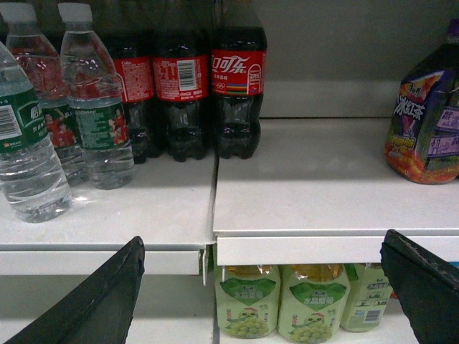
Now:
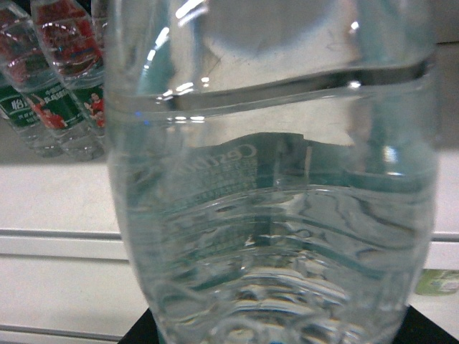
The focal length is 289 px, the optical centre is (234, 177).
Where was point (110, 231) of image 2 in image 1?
[31, 242]
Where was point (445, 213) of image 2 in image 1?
[339, 214]
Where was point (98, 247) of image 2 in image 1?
[13, 261]
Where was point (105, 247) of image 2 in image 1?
[22, 260]
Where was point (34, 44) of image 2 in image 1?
out of view
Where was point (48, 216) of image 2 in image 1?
out of view
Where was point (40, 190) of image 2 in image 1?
out of view
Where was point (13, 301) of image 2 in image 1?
out of view
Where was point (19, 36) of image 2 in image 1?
out of view
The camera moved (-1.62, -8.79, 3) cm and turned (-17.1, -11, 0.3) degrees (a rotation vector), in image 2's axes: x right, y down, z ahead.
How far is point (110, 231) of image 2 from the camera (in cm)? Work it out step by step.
Same point in image 1: (31, 242)
Lens distortion: small
With the camera's turn undone = (31, 242) rotated by (17.1, 11, -0.3) degrees = (108, 153)
Parallax in y = 153 - 231 = -78 px
Pixels from centre = 153 - 177 = -24 px
Depth = (focal length · move down - pixels from centre · move ahead) / parallax = (289 · (-8.79) - (-24) · 3) / (-78) = (-2540.31 - (-72)) / (-78) = -2468.31 / (-78) = 31.6 cm
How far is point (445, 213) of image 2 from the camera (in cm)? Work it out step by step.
Same point in image 1: (339, 214)
Lens distortion: small
With the camera's turn undone = (339, 214) rotated by (17.1, 11, -0.3) degrees = (409, 125)
Parallax in y = 125 - 213 = -88 px
Pixels from centre = 125 - 177 = -52 px
Depth = (focal length · move down - pixels from centre · move ahead) / parallax = (289 · (-8.79) - (-52) · 3) / (-88) = (-2540.31 - (-156)) / (-88) = -2384.31 / (-88) = 27.1 cm
